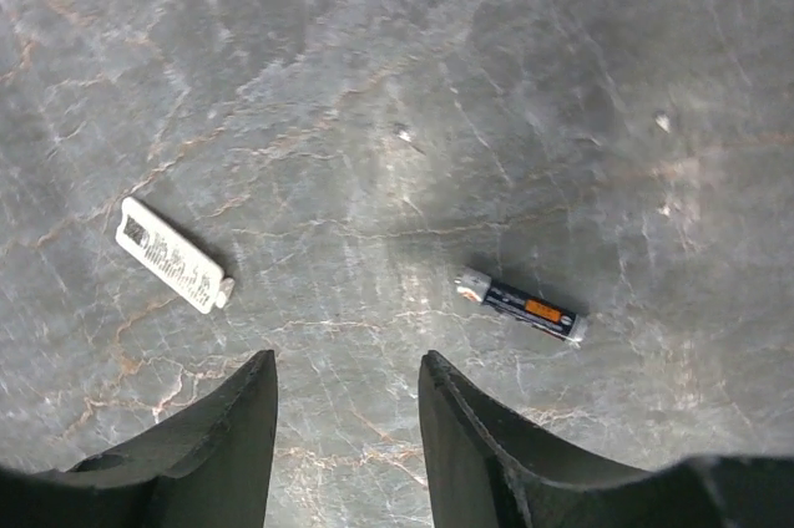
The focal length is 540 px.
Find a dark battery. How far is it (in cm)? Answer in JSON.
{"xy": [486, 292], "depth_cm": 17.2}
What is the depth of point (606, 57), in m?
0.142
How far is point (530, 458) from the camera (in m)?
0.076
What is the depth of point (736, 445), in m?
0.168
